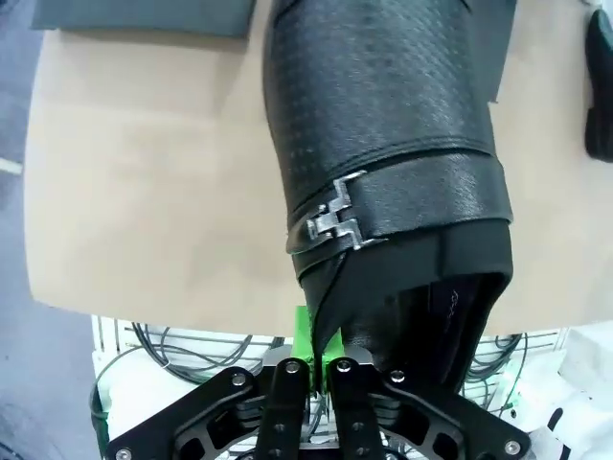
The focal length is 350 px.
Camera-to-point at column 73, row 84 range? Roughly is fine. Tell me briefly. Depth: 28 centimeters.
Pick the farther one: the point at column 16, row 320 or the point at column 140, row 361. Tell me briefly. That's the point at column 16, row 320.
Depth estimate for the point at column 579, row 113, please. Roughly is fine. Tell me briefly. About 39 centimeters from the camera.
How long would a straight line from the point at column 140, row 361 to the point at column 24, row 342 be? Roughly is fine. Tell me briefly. Looks like 124 centimeters.
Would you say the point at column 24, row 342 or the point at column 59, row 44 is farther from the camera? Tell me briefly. The point at column 24, row 342 is more distant.
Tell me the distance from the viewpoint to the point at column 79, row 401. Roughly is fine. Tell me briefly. I'd say 124 centimeters.
